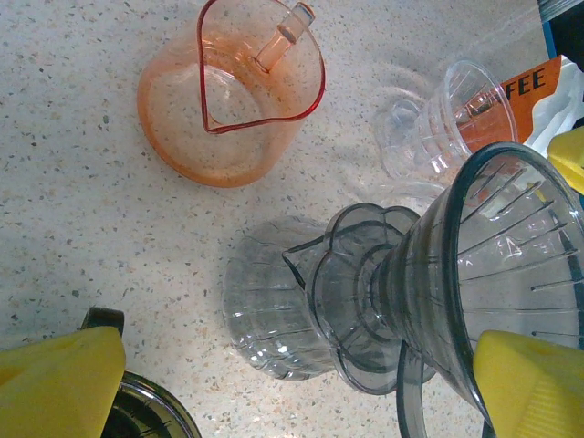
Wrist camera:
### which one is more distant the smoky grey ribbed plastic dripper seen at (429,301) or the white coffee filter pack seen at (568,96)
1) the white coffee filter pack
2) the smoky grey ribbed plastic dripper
1

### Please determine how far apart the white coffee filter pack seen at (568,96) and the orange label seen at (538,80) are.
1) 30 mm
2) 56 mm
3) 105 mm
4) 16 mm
1

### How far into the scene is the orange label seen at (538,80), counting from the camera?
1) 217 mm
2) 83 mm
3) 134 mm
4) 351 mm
4

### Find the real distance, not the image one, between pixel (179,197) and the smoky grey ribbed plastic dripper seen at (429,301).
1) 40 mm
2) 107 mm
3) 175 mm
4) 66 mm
3

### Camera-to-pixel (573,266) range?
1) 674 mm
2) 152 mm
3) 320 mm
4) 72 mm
2

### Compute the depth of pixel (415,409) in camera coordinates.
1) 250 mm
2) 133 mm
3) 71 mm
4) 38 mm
2

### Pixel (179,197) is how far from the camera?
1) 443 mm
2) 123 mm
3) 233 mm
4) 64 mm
3

